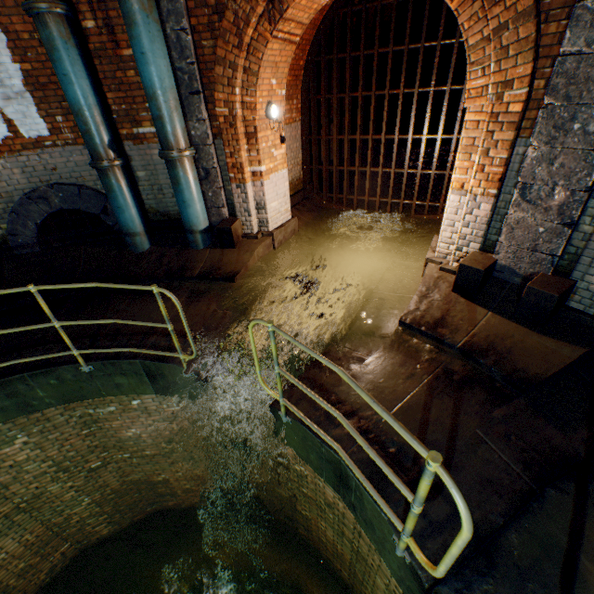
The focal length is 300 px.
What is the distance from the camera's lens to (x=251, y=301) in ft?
16.4

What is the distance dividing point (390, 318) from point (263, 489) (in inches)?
176

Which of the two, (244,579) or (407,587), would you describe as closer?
(407,587)

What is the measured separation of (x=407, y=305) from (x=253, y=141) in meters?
3.94

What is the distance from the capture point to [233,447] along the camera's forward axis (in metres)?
5.42

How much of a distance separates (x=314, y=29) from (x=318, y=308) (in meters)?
5.99

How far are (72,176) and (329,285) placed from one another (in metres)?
5.32

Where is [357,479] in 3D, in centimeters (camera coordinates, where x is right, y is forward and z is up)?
(52, 254, -156)

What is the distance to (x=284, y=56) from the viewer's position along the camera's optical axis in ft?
16.3

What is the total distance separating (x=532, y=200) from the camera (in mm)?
3471

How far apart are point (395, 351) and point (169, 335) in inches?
123

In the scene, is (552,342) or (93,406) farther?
(93,406)

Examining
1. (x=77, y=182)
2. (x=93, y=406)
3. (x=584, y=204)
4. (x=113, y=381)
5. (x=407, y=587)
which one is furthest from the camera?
(x=77, y=182)

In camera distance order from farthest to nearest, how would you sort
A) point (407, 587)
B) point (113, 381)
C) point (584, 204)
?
1. point (113, 381)
2. point (584, 204)
3. point (407, 587)

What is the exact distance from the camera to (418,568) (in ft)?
6.88

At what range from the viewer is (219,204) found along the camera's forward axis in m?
5.94

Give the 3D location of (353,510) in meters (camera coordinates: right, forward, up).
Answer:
(0.54, 2.87, -2.07)

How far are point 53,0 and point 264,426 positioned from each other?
22.0ft

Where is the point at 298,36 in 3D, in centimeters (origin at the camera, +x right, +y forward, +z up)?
(2, 488, 428)

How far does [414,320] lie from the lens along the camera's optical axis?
4.02 metres

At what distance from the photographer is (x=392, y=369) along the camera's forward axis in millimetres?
3492

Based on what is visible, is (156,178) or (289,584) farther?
(289,584)

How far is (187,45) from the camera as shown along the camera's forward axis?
4.56 meters
